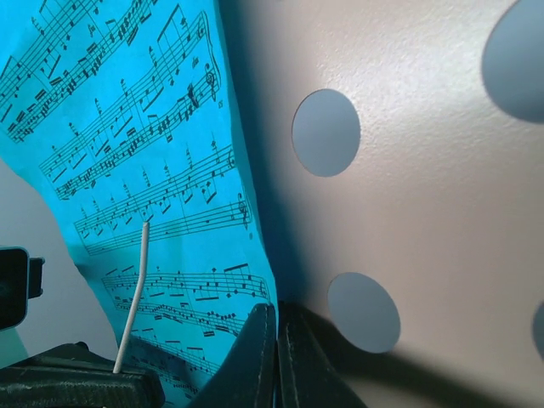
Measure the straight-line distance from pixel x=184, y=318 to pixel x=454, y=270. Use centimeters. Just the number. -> 11.4
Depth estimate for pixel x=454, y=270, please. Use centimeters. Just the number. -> 6.7
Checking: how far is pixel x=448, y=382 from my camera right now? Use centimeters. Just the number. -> 7.2
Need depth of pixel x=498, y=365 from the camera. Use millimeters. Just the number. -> 66
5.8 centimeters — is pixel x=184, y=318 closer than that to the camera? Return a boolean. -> False
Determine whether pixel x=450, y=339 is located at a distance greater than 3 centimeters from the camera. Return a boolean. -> True
